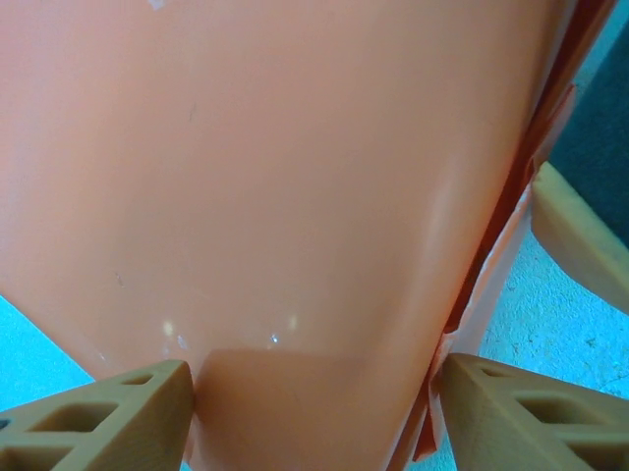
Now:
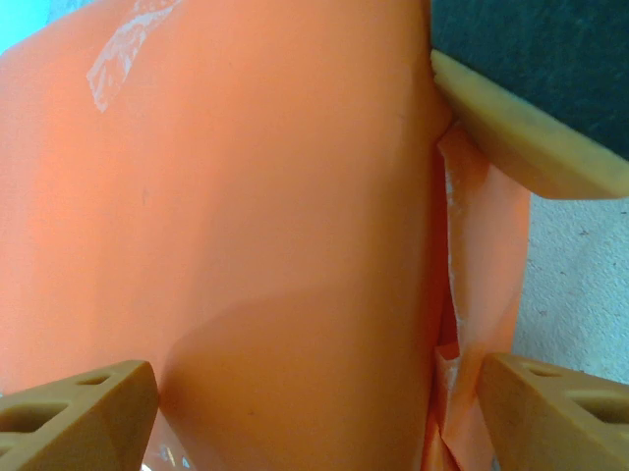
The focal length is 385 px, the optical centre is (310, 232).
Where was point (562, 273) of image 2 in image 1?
[536, 259]
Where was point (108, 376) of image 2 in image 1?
on the gripper
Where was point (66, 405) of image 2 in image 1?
on the gripper
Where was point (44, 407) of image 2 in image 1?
on the gripper
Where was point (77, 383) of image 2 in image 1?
on the gripper
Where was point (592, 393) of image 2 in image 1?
on the gripper
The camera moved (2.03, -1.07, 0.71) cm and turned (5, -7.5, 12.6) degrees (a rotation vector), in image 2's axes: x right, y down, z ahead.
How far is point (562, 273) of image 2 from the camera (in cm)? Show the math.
Match in image 1: (536, 259)
Lens distortion: small
With the camera's turn undone = (536, 259) rotated by (-5, 7.5, -12.6) degrees = (615, 236)
Parallax in x = 615 - 562 = 53 px
Pixels from centre = 615 - 310 = 305 px
Depth = (focal length * move right - pixels from centre * move ahead) / parallax = (385 * 2.03 - 305 * 0.71) / 53 = (781.55 - 216.55) / 53 = 565 / 53 = 10.7 cm
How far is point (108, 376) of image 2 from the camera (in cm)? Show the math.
Match in image 1: it moves with the camera, so can't triangulate
Depth by eye ~ 8.1 cm
